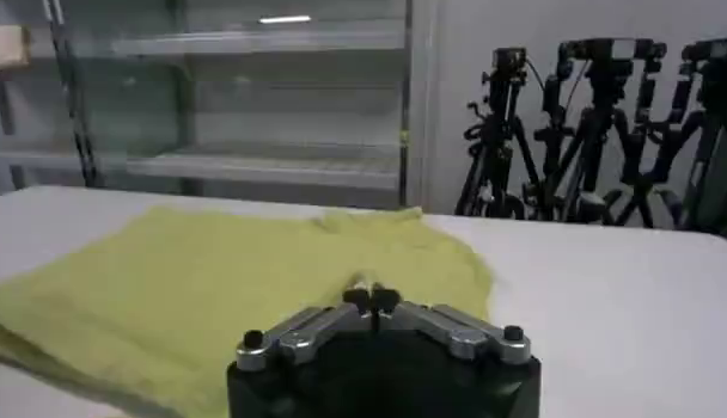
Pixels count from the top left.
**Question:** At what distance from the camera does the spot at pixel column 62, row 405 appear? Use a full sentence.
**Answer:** The camera is separated from the spot at pixel column 62, row 405 by 10.6 in.

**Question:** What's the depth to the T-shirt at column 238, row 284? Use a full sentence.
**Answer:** The distance from the camera to the T-shirt at column 238, row 284 is 16.5 in.

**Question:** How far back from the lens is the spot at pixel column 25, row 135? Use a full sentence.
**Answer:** Seen from the camera, the spot at pixel column 25, row 135 lies at a depth of 67.0 in.

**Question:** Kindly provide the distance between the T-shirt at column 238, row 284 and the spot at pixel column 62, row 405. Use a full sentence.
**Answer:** The 3D distance between the T-shirt at column 238, row 284 and the spot at pixel column 62, row 405 comes to 7.0 in.

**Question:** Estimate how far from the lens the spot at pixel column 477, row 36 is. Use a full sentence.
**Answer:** Looking through the camera, the spot at pixel column 477, row 36 is about 55.9 in away.

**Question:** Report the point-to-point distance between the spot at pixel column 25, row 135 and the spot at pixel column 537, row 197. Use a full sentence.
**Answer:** A straight line from the spot at pixel column 25, row 135 to the spot at pixel column 537, row 197 would be 81.6 in long.

